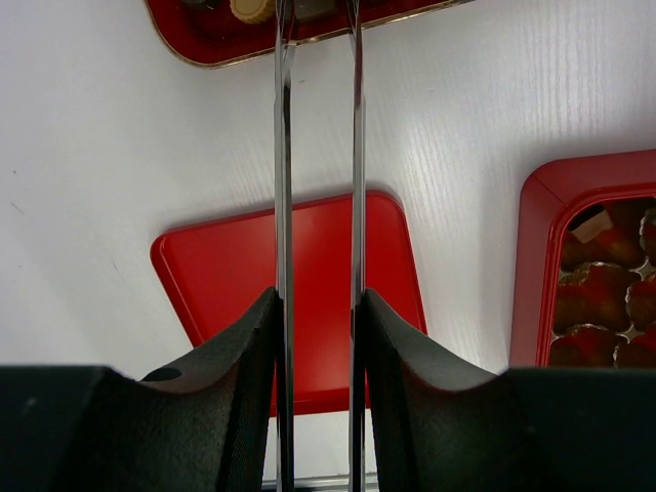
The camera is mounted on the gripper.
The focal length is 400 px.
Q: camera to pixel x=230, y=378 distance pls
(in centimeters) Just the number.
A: 7.0
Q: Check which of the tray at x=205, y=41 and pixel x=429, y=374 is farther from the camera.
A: tray at x=205, y=41
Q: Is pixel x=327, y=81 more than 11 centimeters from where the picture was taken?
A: yep
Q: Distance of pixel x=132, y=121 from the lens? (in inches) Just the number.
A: 10.1
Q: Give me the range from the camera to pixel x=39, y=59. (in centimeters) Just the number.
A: 24.6
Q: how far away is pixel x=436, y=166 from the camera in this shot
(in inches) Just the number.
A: 9.7
